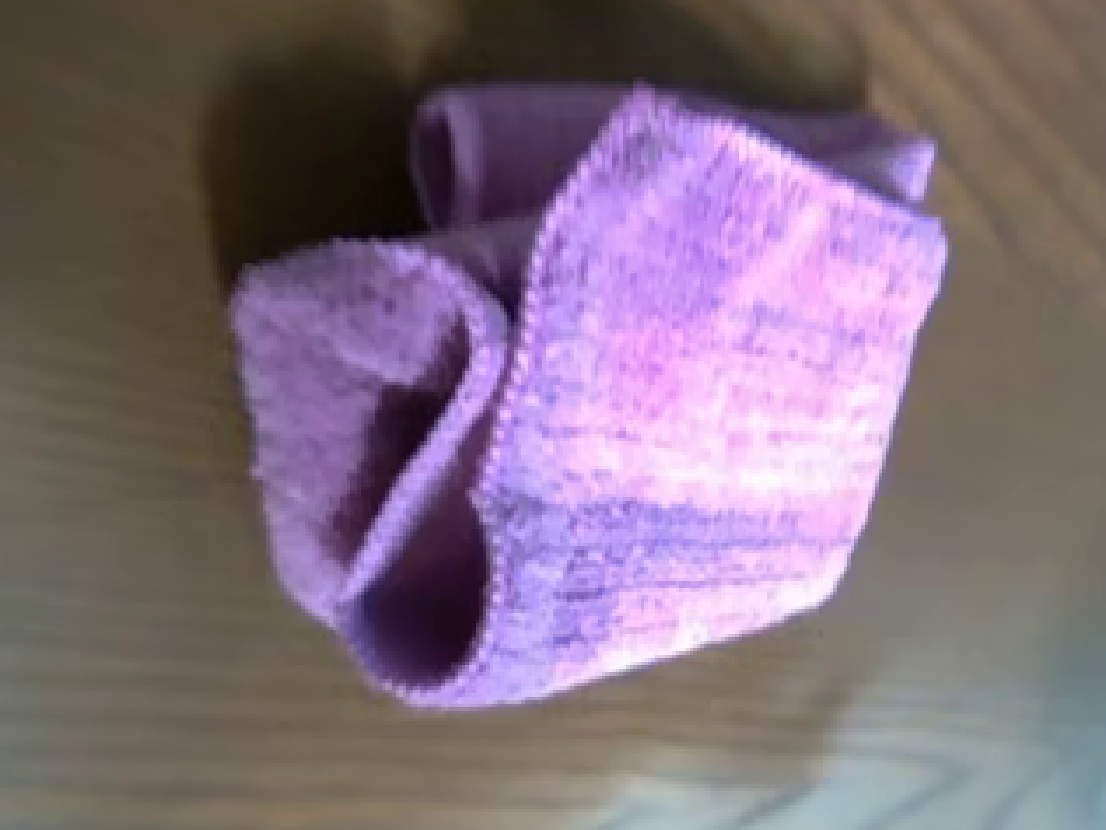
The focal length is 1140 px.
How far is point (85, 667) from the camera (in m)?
0.203
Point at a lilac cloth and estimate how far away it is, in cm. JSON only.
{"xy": [575, 386], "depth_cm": 17.3}
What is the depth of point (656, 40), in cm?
22.5
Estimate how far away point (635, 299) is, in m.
0.175
